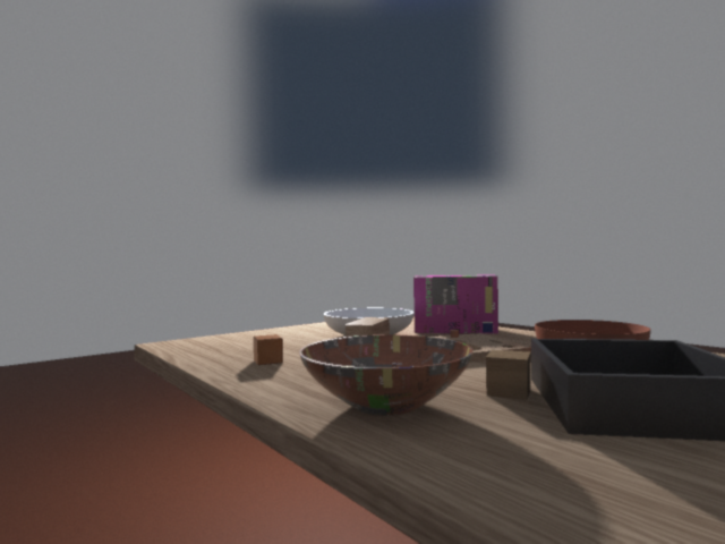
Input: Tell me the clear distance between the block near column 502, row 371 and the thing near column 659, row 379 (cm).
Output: 0.8 cm.
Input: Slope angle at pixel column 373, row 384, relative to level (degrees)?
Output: 56 deg.
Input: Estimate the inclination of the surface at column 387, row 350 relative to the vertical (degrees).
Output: 35 deg.
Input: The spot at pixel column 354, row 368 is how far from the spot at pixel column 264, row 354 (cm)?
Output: 31.0 cm.
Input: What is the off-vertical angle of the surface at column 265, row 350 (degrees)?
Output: 0 deg.
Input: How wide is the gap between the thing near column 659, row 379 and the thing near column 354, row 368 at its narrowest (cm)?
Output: 7.4 cm.
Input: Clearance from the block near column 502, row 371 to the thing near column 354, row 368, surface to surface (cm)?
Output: 2.9 cm.
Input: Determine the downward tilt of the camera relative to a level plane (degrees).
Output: 2 deg.
